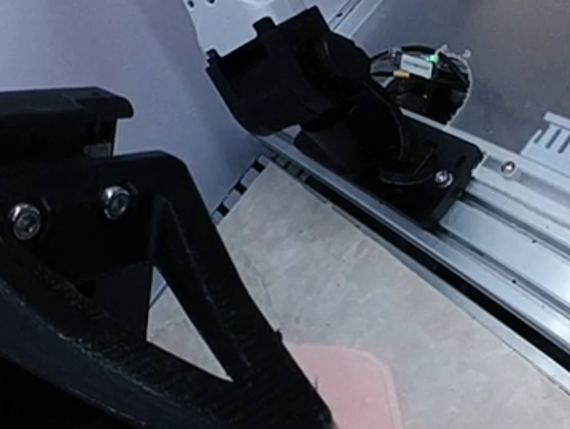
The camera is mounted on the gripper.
Q1. Looking at this photo, what's the depth of the spot at (338, 62) in inches? Answer in a sentence.
A1. It's about 13.7 inches away.

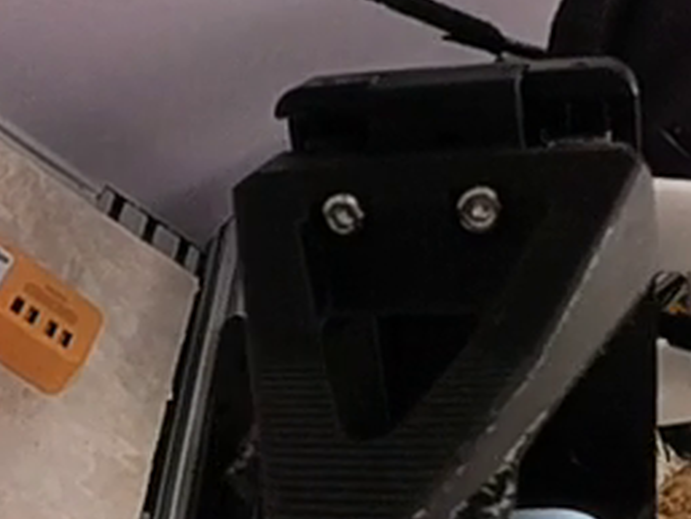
Q2. Looking at this photo, what's the depth of the spot at (369, 25) in inches? Answer in a sentence.
A2. It's about 25.2 inches away.

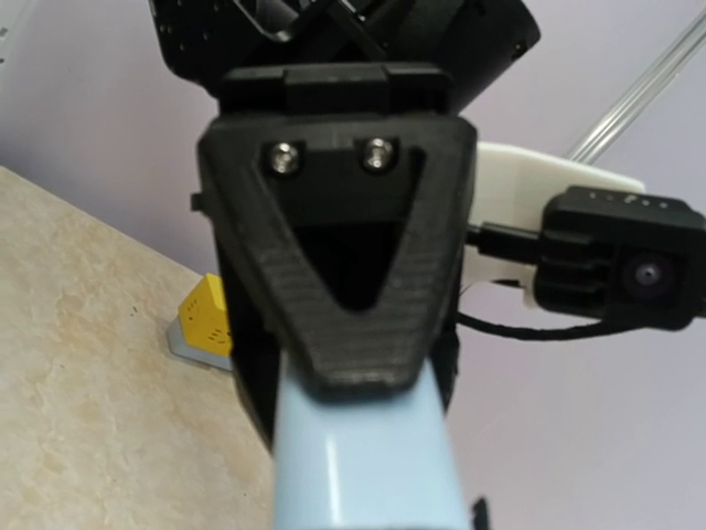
Q3. Looking at this photo, what's the depth of the spot at (89, 136) in inches? Answer in a sentence.
A3. It's about 26.9 inches away.

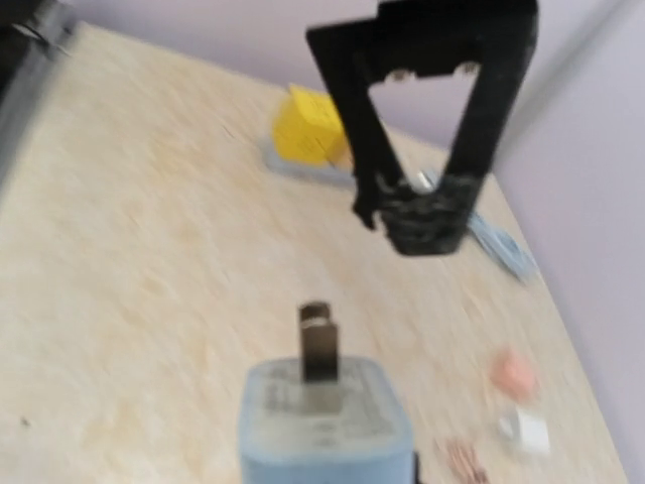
Q4. Looking at this photo, what's the depth of the spot at (321, 282) in inches? Answer in a sentence.
A4. It's about 20.0 inches away.

